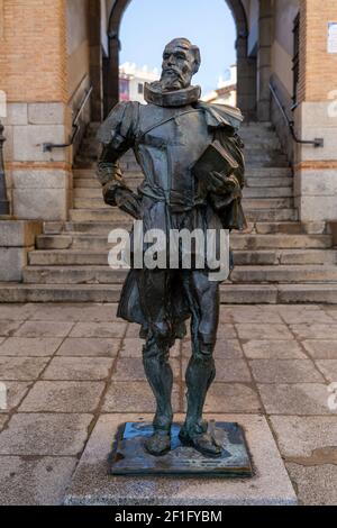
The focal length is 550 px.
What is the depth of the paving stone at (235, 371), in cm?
453.1
